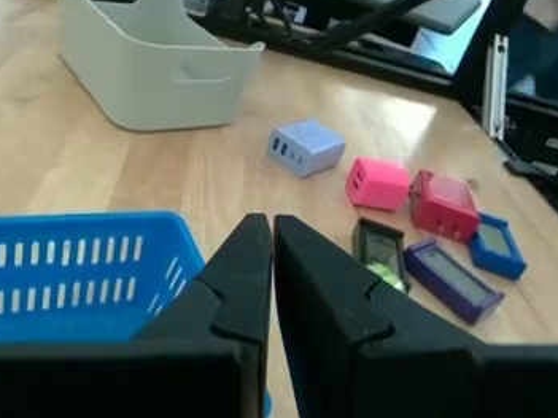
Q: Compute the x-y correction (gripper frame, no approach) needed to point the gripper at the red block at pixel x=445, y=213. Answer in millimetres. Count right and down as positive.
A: +169, +140
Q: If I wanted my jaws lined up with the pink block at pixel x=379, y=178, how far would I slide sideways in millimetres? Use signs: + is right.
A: +116
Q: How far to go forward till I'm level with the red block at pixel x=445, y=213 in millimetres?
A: 272
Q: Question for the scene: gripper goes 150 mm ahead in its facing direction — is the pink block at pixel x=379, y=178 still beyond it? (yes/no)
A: yes
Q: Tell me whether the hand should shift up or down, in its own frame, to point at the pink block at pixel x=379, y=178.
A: down
